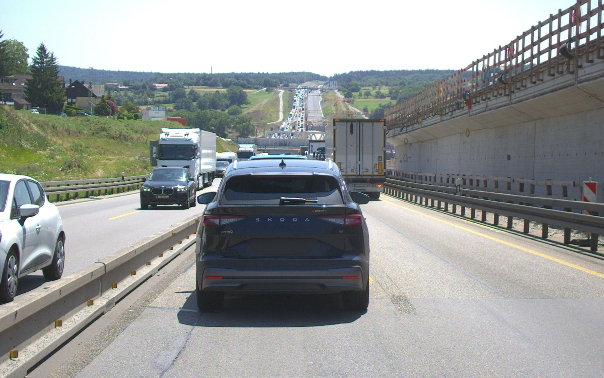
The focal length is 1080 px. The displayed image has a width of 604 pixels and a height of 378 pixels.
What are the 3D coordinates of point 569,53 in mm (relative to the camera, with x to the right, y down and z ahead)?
(8264, -4010, 33011)

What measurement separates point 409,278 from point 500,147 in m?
37.0

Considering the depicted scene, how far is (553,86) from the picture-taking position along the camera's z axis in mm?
35683

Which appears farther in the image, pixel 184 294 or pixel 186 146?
pixel 186 146

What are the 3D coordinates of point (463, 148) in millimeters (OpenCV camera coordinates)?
(9702, -2153, 63854)

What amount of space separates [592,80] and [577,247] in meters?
10.6

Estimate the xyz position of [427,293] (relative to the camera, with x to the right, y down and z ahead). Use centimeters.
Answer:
(155, 131, 1316)

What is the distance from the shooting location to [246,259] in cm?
1035

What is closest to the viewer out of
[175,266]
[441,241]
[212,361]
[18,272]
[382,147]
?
[212,361]

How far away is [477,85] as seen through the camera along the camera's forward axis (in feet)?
167

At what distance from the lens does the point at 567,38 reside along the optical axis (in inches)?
1298

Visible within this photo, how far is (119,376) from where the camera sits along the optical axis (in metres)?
7.97

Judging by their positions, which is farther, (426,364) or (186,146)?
(186,146)

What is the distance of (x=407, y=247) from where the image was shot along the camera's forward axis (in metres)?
20.6

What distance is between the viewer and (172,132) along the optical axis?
69396 mm

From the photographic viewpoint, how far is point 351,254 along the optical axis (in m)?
10.5

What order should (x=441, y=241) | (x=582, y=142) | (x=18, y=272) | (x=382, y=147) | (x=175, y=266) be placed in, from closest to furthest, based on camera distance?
(x=18, y=272)
(x=175, y=266)
(x=441, y=241)
(x=582, y=142)
(x=382, y=147)

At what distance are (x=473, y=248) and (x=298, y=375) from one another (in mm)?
13025

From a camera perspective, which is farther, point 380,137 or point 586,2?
point 380,137

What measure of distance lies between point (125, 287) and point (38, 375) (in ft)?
14.3

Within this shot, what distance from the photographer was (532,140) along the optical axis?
143 feet

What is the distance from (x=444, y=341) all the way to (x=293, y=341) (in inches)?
52.4

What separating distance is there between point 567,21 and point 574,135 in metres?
5.22
